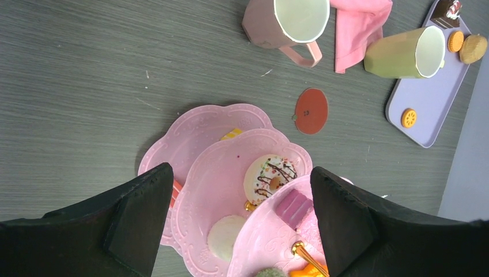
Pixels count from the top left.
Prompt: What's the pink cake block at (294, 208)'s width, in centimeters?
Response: 2.1 centimeters.

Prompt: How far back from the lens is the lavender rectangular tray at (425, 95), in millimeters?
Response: 606 millimeters.

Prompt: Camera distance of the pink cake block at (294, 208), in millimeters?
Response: 192 millimeters.

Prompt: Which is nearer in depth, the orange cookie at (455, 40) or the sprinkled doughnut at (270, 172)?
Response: The sprinkled doughnut.

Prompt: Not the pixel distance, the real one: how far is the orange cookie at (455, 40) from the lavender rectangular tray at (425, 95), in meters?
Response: 0.151 meters.

